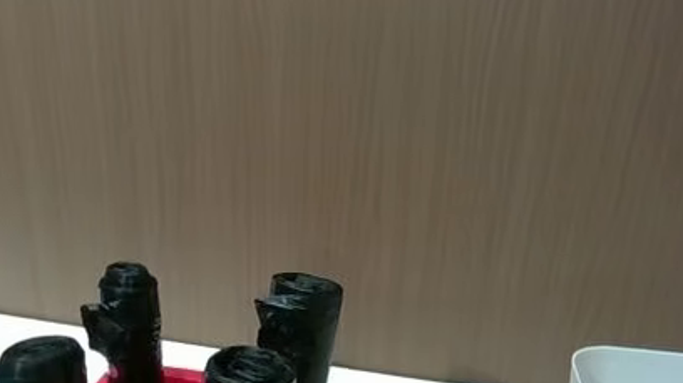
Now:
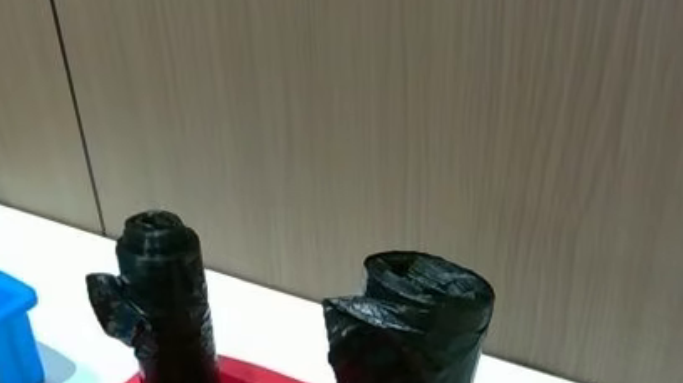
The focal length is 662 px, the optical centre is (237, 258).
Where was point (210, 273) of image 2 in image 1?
hidden
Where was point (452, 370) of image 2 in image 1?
[326, 330]
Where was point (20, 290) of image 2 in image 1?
out of view
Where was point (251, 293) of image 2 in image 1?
hidden
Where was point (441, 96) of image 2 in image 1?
[272, 189]
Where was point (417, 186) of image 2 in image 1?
[258, 249]
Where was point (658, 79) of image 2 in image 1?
[395, 179]
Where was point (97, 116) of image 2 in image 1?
out of view
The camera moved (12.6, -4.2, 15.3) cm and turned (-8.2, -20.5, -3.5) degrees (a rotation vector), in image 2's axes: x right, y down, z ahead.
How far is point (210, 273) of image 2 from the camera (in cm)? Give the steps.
Same point in image 1: hidden, so can't triangulate
Depth by eye ≈ 59.2 cm
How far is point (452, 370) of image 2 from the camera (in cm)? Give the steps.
Same point in image 1: (326, 330)
Lens distortion: small
Without the rotation = (326, 330) rotated by (8.2, 20.5, 3.5) degrees = (588, 251)
Parallax in x = 588 − 452 = 136 px
Pixels from centre = 588 − 237 = 351 px
Depth = (focal length × move right − pixels from centre × move ahead) / parallax = (662 × 12.6 − 351 × 15.3) / 136 = (8341.2 − 5370.3) / 136 = 2970.9 / 136 = 21.8 cm
